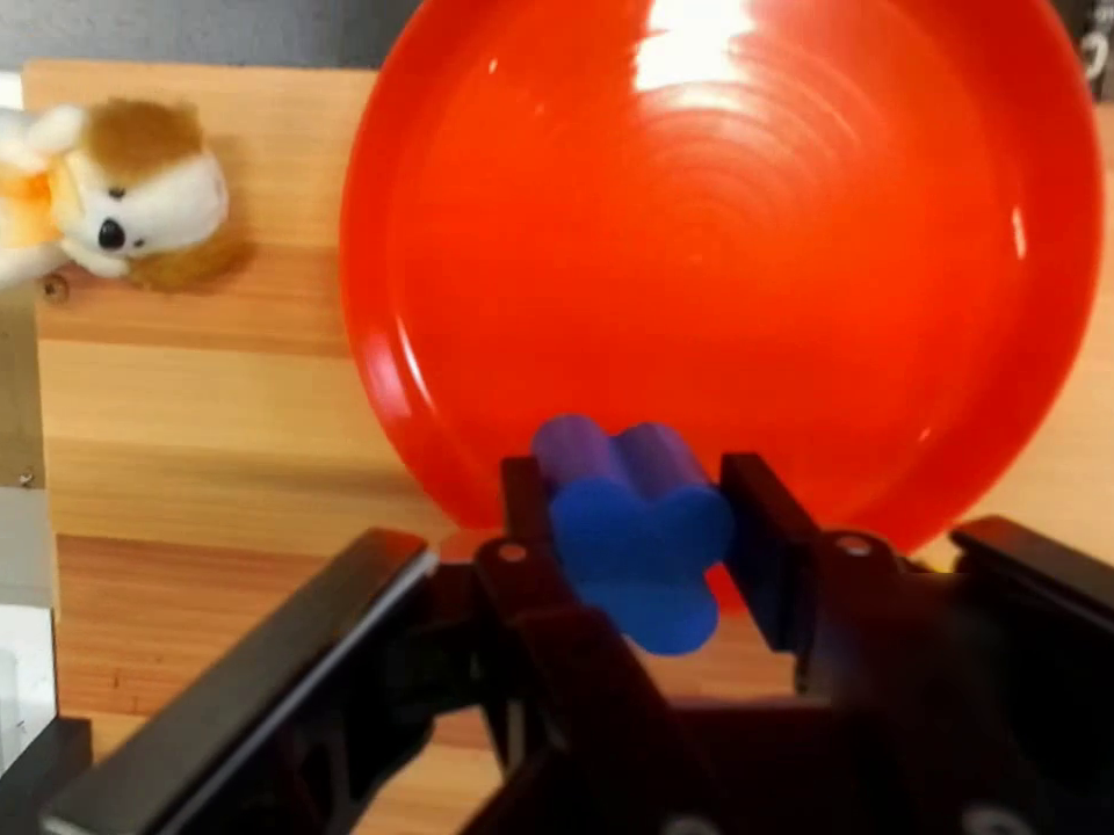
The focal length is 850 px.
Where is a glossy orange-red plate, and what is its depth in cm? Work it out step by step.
Location: (708, 267)
Edges: (340, 277), (1097, 277)
Apparent size = 1097 - 340 = 757 px
True size ≈ 18.0 cm
Depth = focal length * true size / apparent size = 850 * 18.0 / 757 = 20.2 cm
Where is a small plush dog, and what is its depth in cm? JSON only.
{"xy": [106, 197], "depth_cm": 19.9}
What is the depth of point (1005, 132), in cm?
20.0
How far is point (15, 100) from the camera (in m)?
0.260
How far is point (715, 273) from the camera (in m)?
0.218
